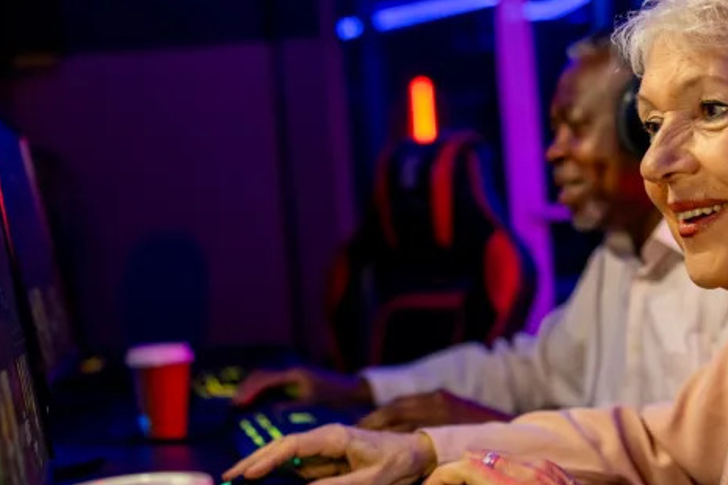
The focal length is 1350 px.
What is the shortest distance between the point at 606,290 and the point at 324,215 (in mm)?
1379

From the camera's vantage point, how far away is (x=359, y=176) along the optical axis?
15.4ft

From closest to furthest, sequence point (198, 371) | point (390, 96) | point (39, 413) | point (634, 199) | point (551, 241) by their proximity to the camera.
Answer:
1. point (39, 413)
2. point (634, 199)
3. point (198, 371)
4. point (551, 241)
5. point (390, 96)

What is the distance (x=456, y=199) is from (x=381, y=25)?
12.3 ft

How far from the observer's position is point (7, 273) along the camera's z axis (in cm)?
105

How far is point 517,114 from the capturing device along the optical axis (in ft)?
13.3

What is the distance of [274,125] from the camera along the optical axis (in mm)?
3630

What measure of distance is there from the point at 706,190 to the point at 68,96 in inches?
104

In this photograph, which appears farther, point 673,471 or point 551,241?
point 551,241

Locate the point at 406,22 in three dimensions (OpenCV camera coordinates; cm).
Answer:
(20, -107, 660)

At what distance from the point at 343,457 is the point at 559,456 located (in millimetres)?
219

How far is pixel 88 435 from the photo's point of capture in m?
1.97

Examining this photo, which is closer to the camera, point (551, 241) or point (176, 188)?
point (176, 188)

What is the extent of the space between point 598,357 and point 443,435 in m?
1.06

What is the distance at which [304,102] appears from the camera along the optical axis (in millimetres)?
3631

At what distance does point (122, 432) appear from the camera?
197cm

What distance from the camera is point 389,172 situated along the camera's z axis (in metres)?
3.01

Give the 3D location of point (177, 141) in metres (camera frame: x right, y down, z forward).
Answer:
(-0.50, -0.27, 3.58)

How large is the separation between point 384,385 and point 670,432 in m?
0.88

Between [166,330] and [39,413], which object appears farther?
[166,330]

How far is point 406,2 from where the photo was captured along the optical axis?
22.1 ft

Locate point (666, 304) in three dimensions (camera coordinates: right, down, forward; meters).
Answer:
(0.47, 0.10, 2.14)

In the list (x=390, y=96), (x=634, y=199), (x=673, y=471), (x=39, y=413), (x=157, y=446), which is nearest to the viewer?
(x=39, y=413)
